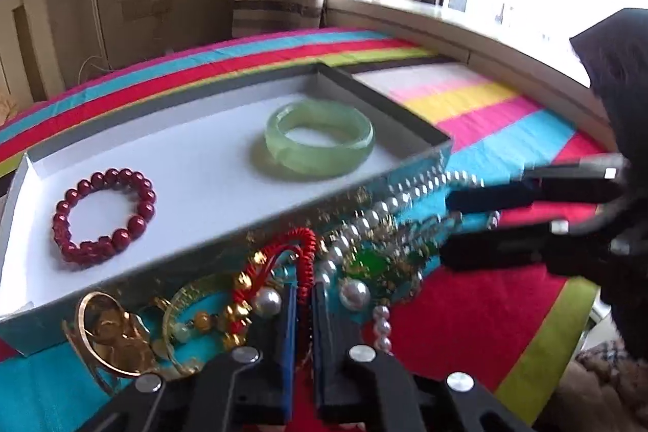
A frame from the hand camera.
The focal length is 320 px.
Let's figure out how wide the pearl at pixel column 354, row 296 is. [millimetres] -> 14 mm
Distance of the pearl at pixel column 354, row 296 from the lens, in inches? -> 5.3 in
